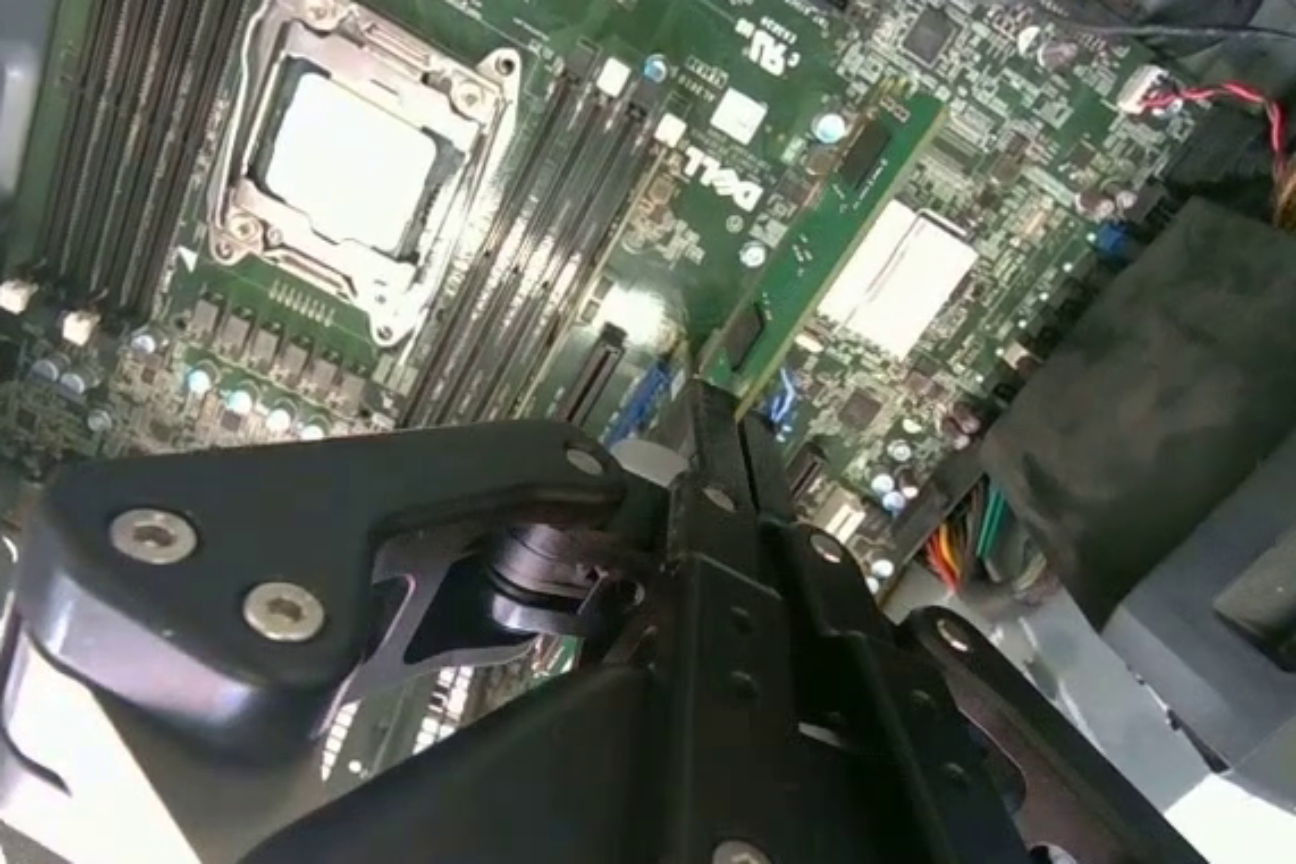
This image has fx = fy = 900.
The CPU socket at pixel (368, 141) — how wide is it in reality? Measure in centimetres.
The span of the CPU socket at pixel (368, 141) from edge to edge is 7.7cm.
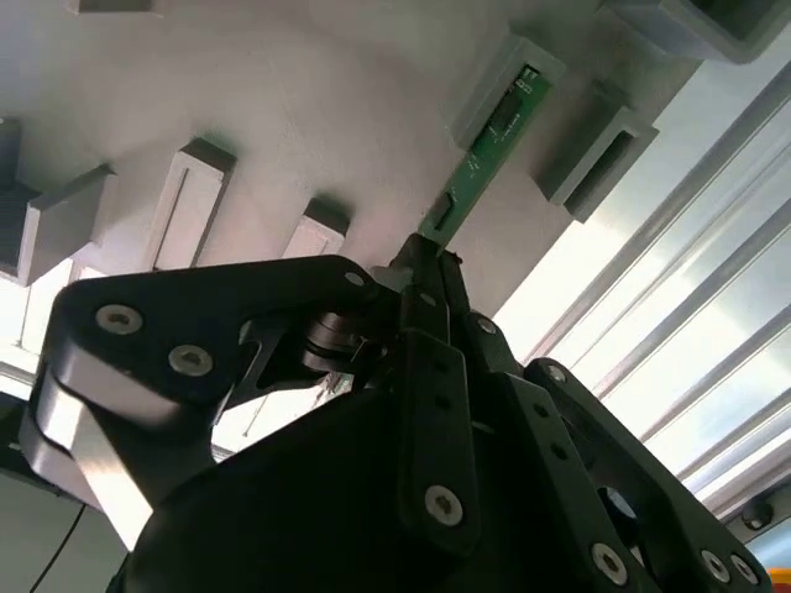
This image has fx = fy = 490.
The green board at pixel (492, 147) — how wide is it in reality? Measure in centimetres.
The span of the green board at pixel (492, 147) from edge to edge is 1.1cm.
